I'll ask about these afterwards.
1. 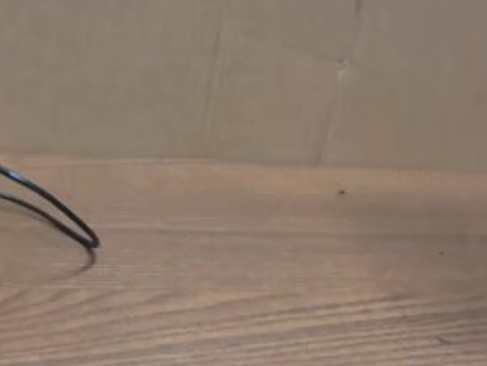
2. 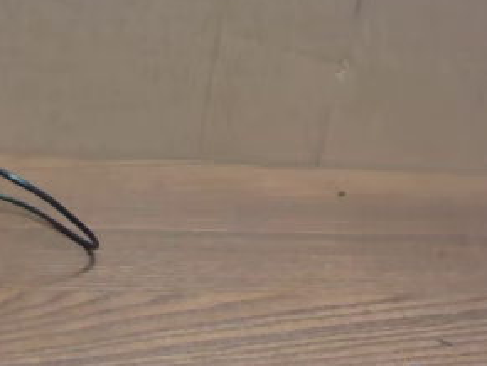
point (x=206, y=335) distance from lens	36.8 cm
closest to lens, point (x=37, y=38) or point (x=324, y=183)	point (x=37, y=38)
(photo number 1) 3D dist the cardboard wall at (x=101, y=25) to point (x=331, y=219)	30.1 cm
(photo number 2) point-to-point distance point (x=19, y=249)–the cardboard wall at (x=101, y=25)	25.8 cm
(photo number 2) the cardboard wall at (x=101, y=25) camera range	55.6 cm
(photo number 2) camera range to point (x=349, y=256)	50.3 cm
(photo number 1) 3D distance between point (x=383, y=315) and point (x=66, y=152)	36.6 cm
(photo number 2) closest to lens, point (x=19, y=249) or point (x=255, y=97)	point (x=19, y=249)
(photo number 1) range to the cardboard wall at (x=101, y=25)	55.6 cm
